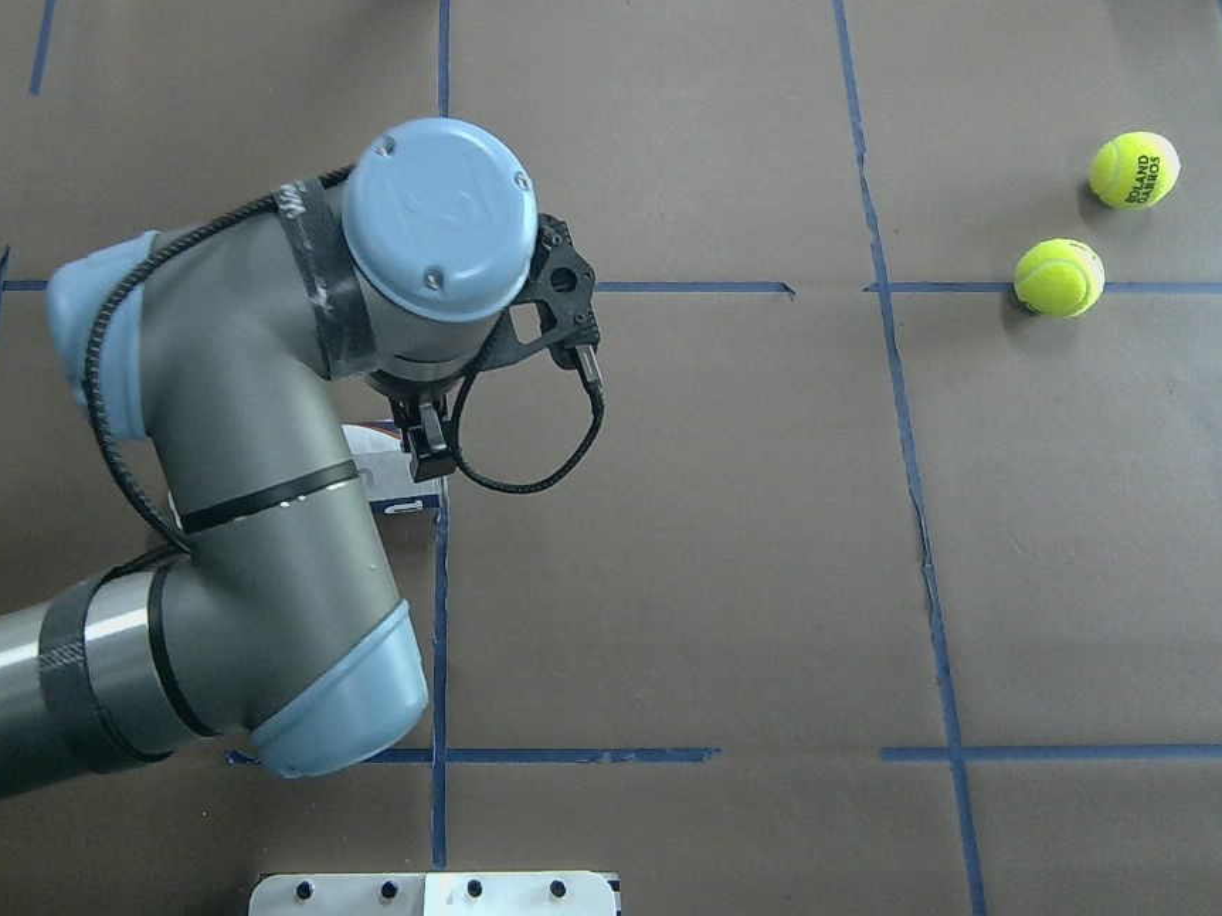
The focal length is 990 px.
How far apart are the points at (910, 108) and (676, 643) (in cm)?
57.8
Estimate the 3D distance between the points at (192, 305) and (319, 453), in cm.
7.4
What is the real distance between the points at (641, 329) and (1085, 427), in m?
0.388
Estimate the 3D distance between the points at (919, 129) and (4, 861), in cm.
101.2
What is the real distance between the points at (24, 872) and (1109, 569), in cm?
87.9
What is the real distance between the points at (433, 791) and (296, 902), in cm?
12.2
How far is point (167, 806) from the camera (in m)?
0.740
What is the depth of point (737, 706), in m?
0.769
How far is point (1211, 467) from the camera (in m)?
0.840
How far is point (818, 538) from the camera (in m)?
0.821
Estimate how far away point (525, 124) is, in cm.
96.4
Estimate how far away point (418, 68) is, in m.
0.981
